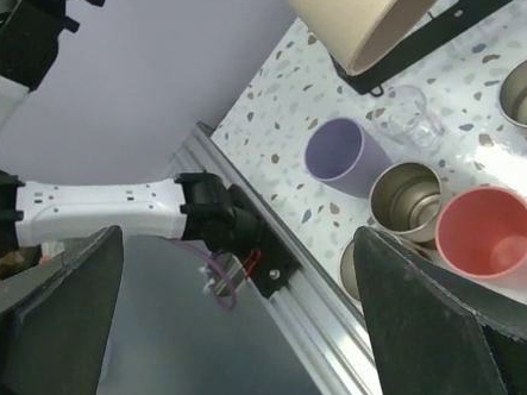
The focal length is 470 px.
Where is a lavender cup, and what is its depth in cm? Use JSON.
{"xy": [344, 155], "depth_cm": 56.1}
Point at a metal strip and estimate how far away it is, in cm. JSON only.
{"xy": [322, 325], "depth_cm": 56.7}
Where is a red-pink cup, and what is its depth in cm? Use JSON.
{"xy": [489, 236], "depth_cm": 43.2}
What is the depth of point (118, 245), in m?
0.143
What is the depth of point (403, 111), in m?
0.599
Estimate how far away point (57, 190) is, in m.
0.541
